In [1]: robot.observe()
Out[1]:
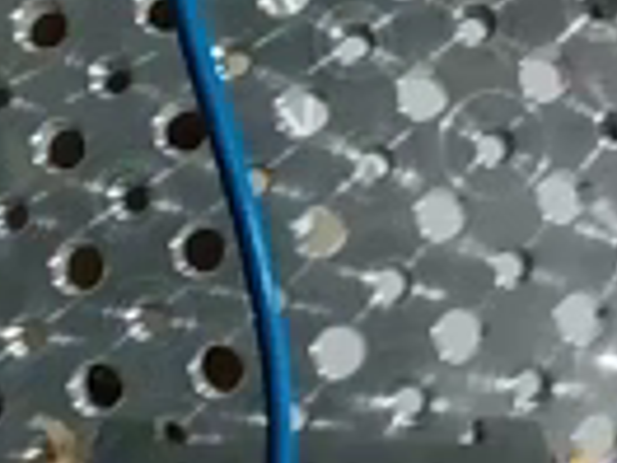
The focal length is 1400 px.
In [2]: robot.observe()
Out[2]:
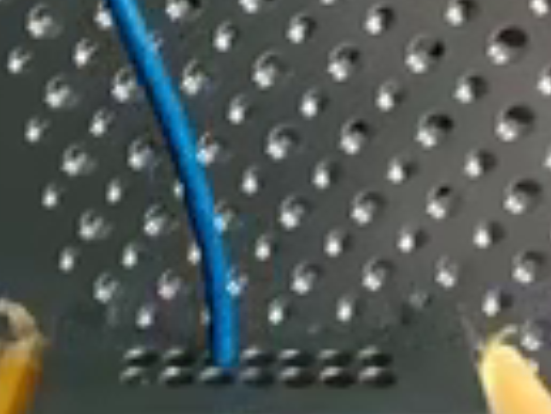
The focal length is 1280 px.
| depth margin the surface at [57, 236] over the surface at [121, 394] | 10 inches |
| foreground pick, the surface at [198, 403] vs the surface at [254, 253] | the surface at [198, 403] |
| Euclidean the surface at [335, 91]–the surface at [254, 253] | 2 inches |
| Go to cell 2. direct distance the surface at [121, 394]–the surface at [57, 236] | 10 inches |
